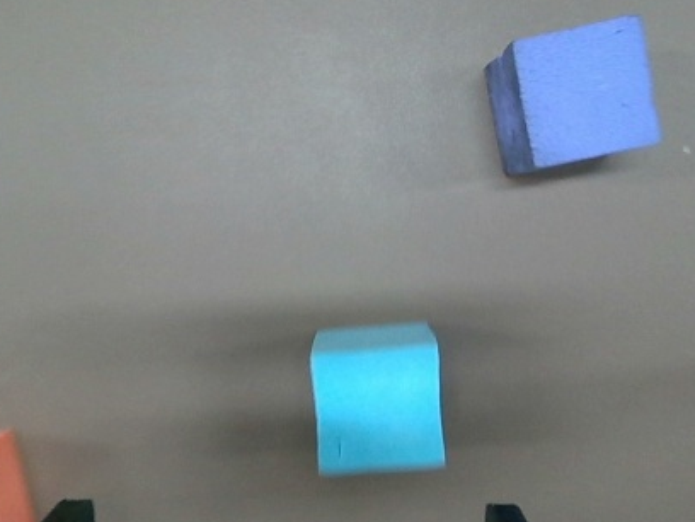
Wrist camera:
[request] Does the gap between the lens and the surface at [261, 282] exceed 6 inches?
[reply] Yep.
[request] Please tell me the depth of the surface at [481, 110] as seen from the camera.
[reply] Estimated at 14.1 inches.
[request] Give me the depth of the surface at [336, 86].
[reply] Roughly 14.0 inches.
[request] The surface at [348, 263] is it farther from camera than the surface at [382, 405]?
[reply] Yep.
[request] depth from camera for the surface at [392, 379]
[reply] 12.1 inches, roughly.
[request] Looking at this photo, what's the depth of the surface at [539, 67]?
[reply] Roughly 11.8 inches.
